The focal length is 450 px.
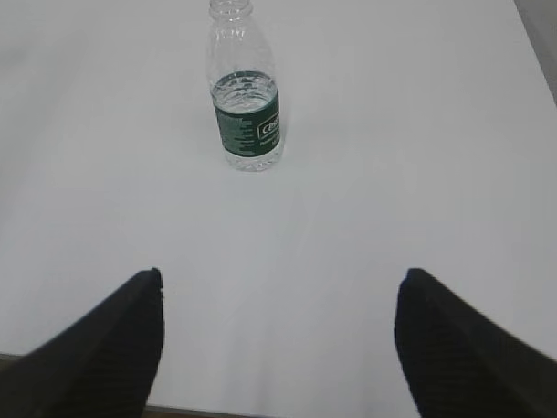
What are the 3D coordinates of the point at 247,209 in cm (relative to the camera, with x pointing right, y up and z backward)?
(-2.8, 0.0, -41.6)

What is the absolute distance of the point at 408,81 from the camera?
20.06 inches

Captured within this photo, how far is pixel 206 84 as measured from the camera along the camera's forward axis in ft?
1.728

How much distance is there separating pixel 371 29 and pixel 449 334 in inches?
21.88

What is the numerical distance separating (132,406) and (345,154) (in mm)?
381

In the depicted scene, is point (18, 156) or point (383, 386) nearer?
point (383, 386)

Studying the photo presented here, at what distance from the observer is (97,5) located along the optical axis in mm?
643

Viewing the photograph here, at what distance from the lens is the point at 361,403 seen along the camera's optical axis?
1.026ft

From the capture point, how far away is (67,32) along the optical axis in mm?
605

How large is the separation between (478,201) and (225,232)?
230 millimetres

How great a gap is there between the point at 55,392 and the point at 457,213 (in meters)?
0.383

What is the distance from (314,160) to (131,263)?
0.646 ft

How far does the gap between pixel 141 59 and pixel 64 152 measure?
0.538ft

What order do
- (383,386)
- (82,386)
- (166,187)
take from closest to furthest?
(82,386) < (383,386) < (166,187)

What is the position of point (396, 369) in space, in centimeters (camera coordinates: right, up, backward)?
(8.4, -11.4, -32.5)

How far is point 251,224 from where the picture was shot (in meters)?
0.405

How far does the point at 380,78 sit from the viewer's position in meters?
0.517

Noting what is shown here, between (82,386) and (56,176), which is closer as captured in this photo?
(82,386)

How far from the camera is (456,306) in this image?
94 millimetres

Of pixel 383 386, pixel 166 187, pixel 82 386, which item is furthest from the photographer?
pixel 166 187

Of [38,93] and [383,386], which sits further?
[38,93]

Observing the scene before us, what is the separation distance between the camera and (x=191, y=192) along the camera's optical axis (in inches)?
16.99

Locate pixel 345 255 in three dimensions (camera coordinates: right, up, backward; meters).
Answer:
(0.057, -0.039, -0.381)
